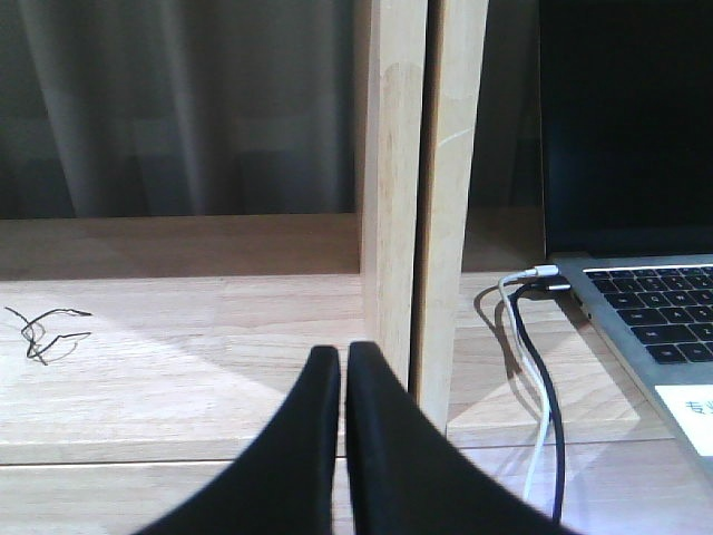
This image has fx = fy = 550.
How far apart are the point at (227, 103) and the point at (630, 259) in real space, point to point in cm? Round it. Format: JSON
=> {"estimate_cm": 42}
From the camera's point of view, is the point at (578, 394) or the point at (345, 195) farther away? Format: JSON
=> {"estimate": "point at (345, 195)"}
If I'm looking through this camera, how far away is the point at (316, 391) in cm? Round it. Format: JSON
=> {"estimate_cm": 9}
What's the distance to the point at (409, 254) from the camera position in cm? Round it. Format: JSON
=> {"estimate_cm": 26}
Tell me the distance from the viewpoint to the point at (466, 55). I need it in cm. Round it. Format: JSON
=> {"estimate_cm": 22}
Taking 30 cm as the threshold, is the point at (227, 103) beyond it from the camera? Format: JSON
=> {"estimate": true}
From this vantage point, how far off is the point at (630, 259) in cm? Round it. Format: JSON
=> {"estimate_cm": 45}
